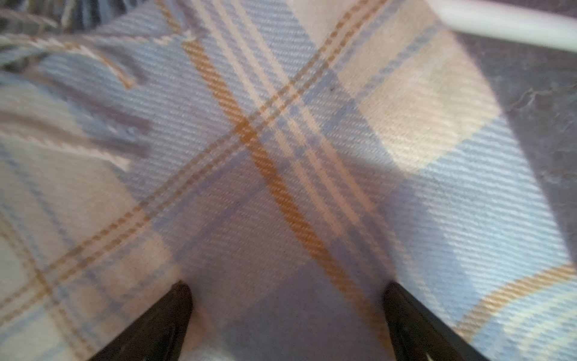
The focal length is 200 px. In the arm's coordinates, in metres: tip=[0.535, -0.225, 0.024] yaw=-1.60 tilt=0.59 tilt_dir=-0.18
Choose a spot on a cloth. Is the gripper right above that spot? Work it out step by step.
Cloth: pixel (329, 171)
Spot straight below the gripper: (286, 293)
Error right in the image ≈ 0.018 m
Error up in the image ≈ 0.053 m
Image right, in the arm's axes = (cos(yaw), sin(yaw)) = (cos(-1.60), sin(-1.60)) = (-0.029, -1.000)
Image up, in the arm's axes = (-sin(yaw), cos(yaw)) = (1.000, -0.029)
Move = error right × image right + error up × image up = 0.018 × (-0.029, -1.000) + 0.053 × (1.000, -0.029) = (0.052, -0.020) m
New position = tip + move = (0.535, -0.225) + (0.052, -0.020) = (0.587, -0.245) m
Distance to move = √(0.052² + (-0.020)²) = 0.056 m
Lined up (within 0.02 m)? 0.056 ≥ 0.02, so no
